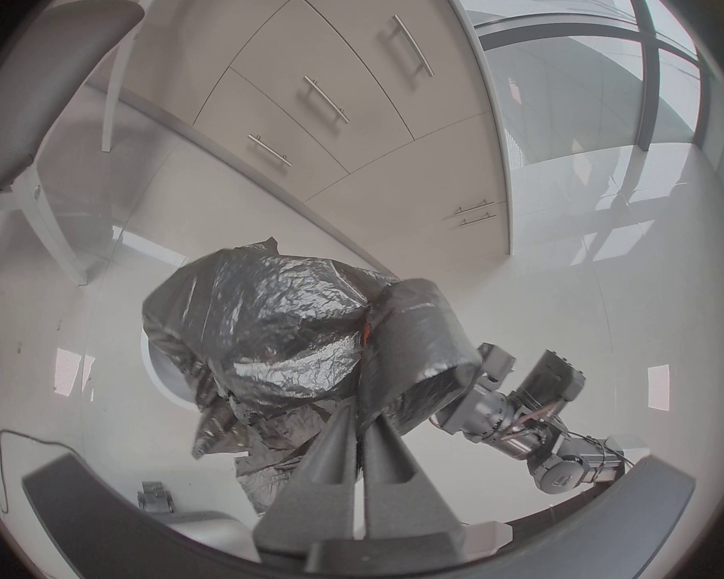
* **point (x=343, y=209) z distance from camera:** 76.7 centimetres
* **point (x=344, y=168) → point (x=246, y=207) length:** 36.8 centimetres
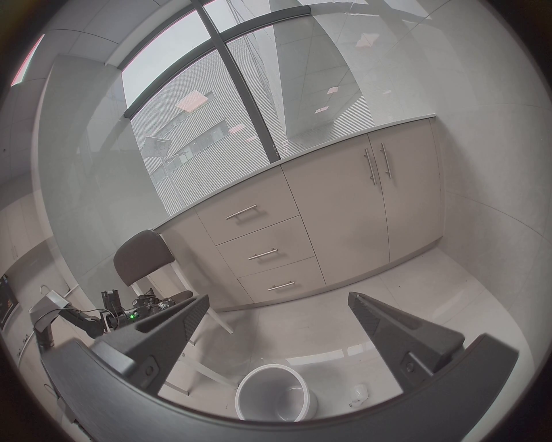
* **point (x=263, y=155) z distance from camera:** 99.1 centimetres
* **point (x=167, y=161) → point (x=339, y=242) length:** 144.7 centimetres
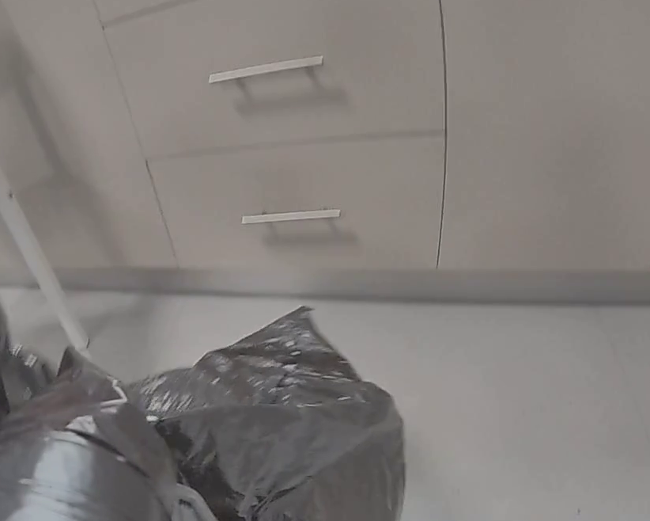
* **point (x=277, y=40) z distance from camera:** 50.8 centimetres
* **point (x=219, y=308) → point (x=277, y=40) length:** 51.7 centimetres
